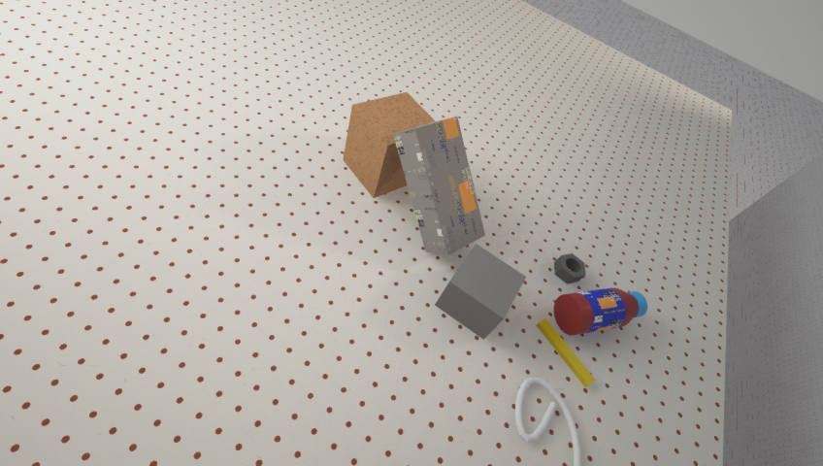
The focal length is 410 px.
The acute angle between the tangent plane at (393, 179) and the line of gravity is 0 deg.
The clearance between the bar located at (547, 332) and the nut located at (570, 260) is 3 inches.
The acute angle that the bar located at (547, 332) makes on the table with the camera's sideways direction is 56 deg.
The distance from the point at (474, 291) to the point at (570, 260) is 7 inches.
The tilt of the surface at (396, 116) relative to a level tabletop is 0 deg.
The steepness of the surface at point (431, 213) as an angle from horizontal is 89 deg.
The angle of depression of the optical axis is 50 deg.
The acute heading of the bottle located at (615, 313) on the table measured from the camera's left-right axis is 15 deg.
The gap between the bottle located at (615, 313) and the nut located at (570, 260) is 1 inch.
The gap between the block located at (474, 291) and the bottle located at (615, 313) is 2 inches.
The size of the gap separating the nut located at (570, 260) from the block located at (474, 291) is 3 inches.
